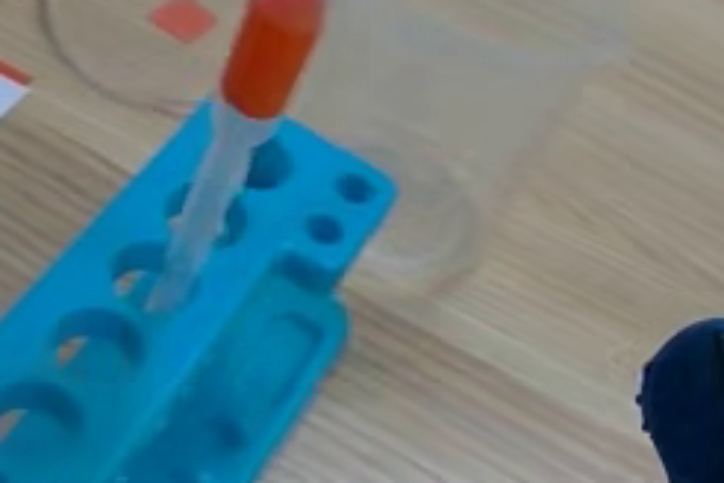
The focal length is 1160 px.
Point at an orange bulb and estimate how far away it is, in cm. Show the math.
Position in the image: (286, 13)
Edges: (241, 22), (310, 46)
Apparent size = √((310 − 241)² + (46 − 22)²) = 73 px
True size ≈ 1.1 cm
Distance = focal length × true size / apparent size = 1160 × 1.1 / 73 = 17.5 cm
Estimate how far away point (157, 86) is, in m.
0.382
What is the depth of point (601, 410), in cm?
34.6
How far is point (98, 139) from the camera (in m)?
0.360
